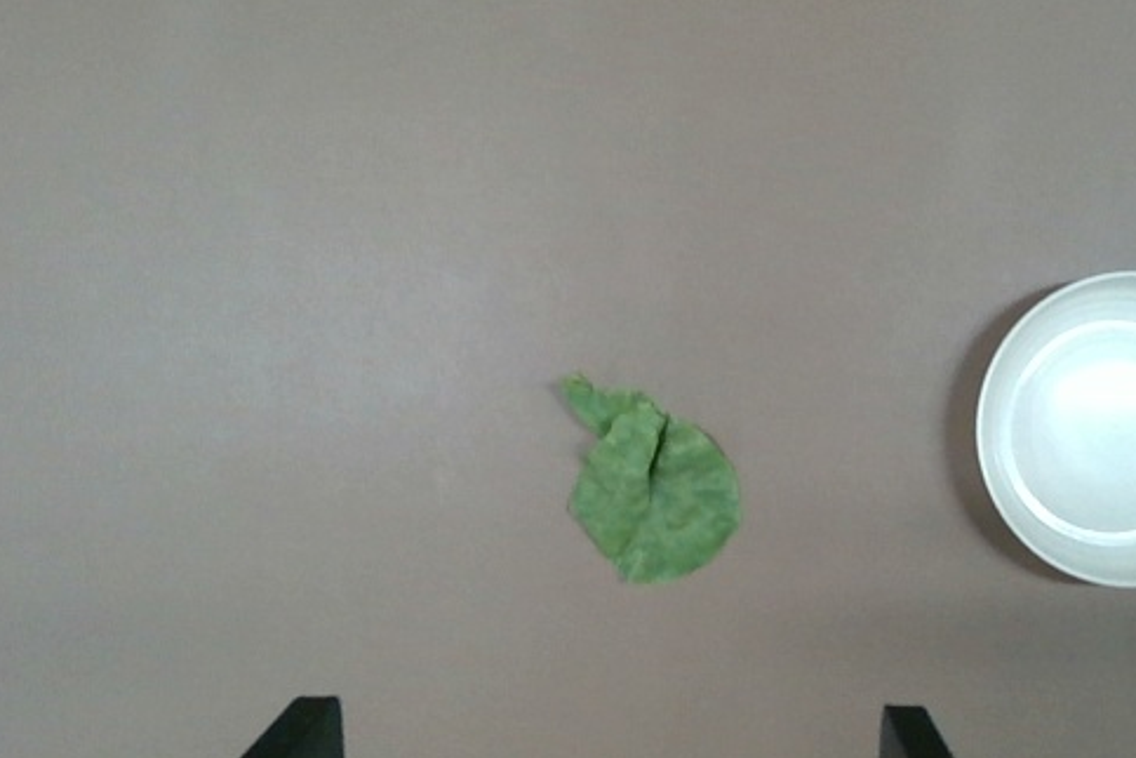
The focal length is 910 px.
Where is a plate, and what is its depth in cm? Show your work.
Location: (1130, 406)
Opposite edges: (1132, 274), (1132, 584)
Size in pixels = 584 − 274 = 310 px
Real size ≈ 19.7 cm
Depth = focal length × real size / size in pixels = 910 × 19.7 / 310 = 57.8 cm
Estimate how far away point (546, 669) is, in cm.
59.0
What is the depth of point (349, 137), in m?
0.590
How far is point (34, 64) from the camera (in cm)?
58.8
